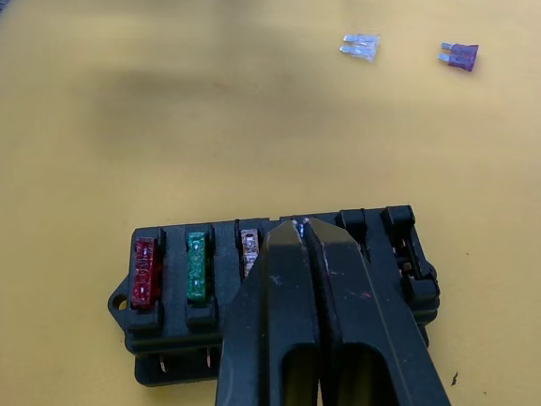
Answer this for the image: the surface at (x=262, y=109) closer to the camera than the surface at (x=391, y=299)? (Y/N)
N
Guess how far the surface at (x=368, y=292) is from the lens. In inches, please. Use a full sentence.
The z-distance from the camera to the surface at (x=368, y=292) is 2.6 inches.
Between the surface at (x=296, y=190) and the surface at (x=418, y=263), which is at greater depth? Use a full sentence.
Comparing the surface at (x=296, y=190) with the surface at (x=418, y=263), the object at greater depth is the surface at (x=296, y=190).
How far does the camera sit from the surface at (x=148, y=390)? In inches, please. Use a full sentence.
Measured from the camera, the surface at (x=148, y=390) is 4.5 inches away.
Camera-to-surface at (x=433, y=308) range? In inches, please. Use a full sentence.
In this image, the depth of the surface at (x=433, y=308) is roughly 4.3 inches.
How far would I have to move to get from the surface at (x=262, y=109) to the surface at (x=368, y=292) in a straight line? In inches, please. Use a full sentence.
The estimated distance from the surface at (x=368, y=292) to the surface at (x=262, y=109) is 4.8 inches.
